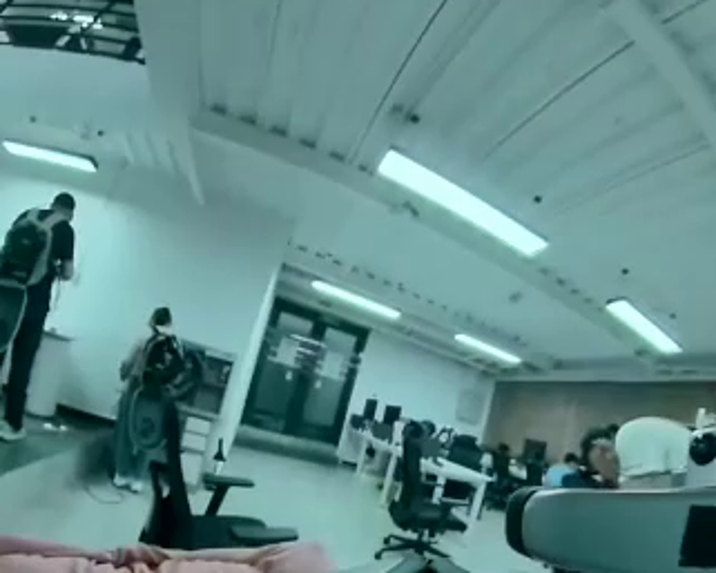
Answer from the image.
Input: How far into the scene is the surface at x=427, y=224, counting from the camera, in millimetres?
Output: approx. 2775 millimetres
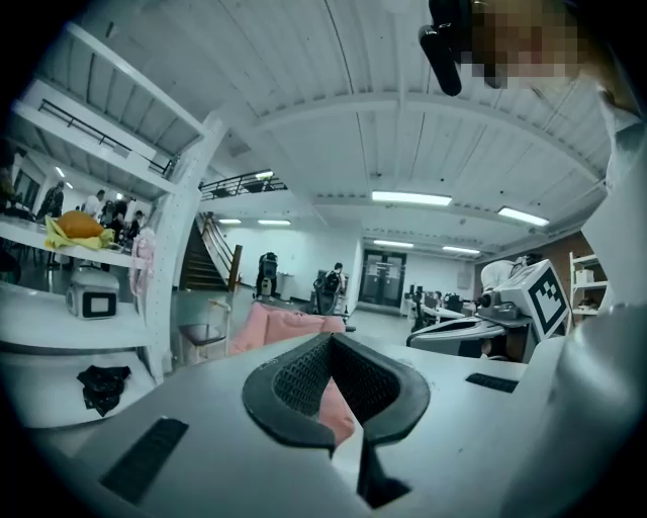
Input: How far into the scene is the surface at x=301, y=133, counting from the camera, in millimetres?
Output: approx. 1710 millimetres
